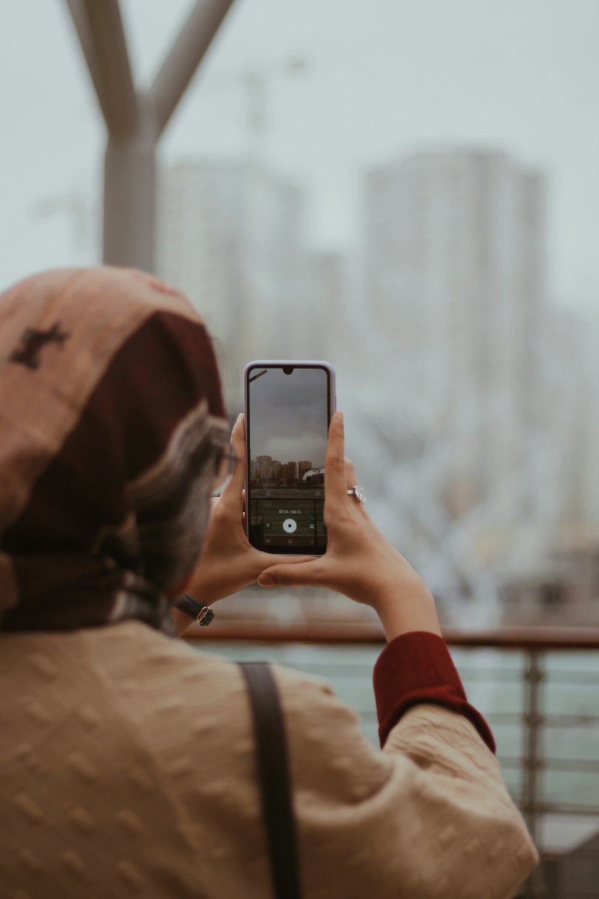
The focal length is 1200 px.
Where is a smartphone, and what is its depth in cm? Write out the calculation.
Position in the image: (287, 453)
Endpoints: (285, 554), (290, 359)
Apparent span = sqrt((290 - 285)^2 + (554 - 359)^2) = 195 px
Physical span: about 17.0 cm
Distance = focal length * physical span / apparent span = 1200 * 17.0 / 195 = 104.6 cm
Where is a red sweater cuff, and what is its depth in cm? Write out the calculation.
Position in the image: (420, 682)
Endpoints: (379, 656), (494, 740)
Apparent span = sqrt((494 - 379)^2 + (740 - 656)^2) = 142 px
Physical span: about 10.2 cm
Distance = focal length * physical span / apparent span = 1200 * 10.2 / 142 = 86.2 cm
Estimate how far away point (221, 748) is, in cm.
72.9
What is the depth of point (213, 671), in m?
0.748
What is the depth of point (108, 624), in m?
0.749
